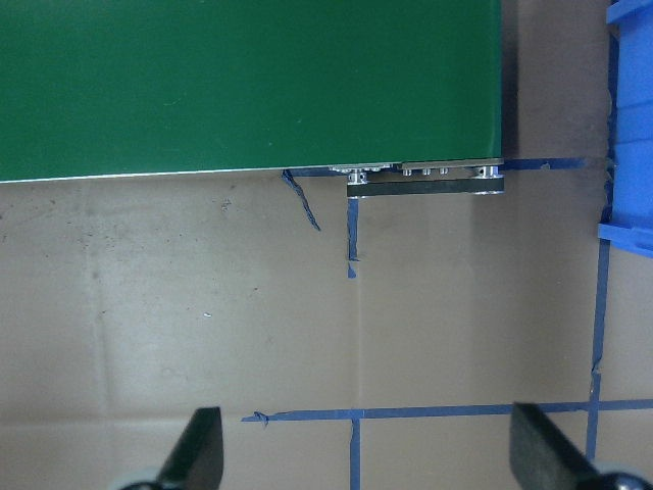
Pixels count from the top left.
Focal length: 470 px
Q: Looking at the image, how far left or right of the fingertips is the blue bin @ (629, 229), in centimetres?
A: 23.7cm right
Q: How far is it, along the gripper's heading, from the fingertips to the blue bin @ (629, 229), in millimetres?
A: 235mm
